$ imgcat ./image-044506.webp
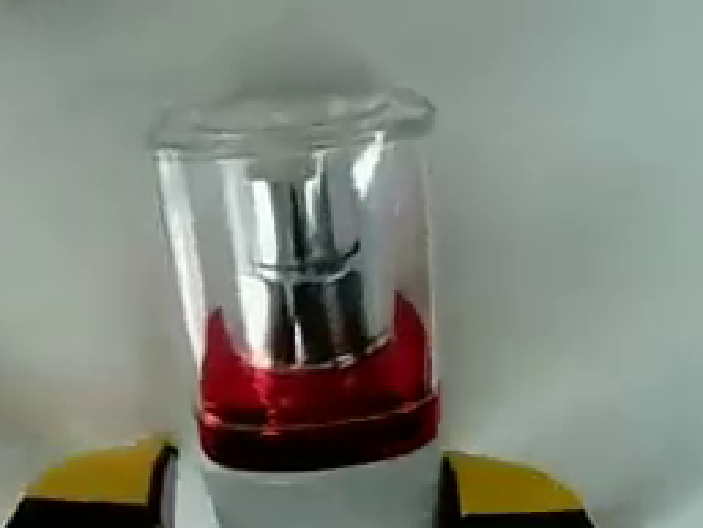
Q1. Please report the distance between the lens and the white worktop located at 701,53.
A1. 99mm

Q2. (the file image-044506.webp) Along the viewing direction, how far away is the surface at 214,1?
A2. 86mm

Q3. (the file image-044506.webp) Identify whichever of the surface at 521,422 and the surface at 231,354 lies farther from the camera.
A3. the surface at 521,422

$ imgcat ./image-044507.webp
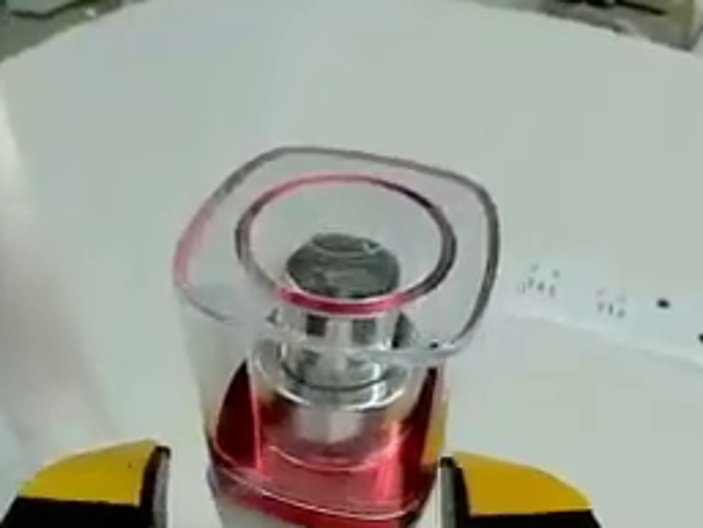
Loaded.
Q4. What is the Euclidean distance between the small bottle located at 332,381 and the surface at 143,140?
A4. 383mm

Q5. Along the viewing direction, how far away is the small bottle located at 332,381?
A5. 77mm

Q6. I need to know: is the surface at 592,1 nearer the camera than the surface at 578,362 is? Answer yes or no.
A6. no

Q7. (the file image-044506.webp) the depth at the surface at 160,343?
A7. 110mm

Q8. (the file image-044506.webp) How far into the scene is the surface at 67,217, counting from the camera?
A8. 98mm

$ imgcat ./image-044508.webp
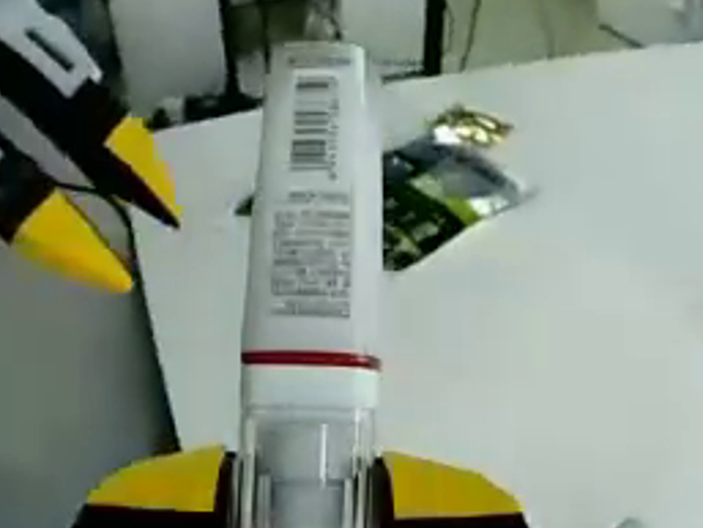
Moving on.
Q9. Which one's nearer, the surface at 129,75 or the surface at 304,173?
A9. the surface at 304,173

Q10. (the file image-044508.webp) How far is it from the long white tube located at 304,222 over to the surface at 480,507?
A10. 67mm

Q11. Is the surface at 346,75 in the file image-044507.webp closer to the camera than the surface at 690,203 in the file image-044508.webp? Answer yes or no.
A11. no

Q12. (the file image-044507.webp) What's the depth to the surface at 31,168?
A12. 377mm

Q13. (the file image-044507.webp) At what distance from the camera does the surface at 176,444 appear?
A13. 225mm

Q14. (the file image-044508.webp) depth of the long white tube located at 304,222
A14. 122mm

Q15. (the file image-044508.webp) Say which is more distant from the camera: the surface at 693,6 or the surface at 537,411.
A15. the surface at 693,6

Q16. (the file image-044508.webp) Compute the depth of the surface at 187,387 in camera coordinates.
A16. 301mm

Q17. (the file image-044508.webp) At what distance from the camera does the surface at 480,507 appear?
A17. 92mm

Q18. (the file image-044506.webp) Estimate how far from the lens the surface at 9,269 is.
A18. 101mm

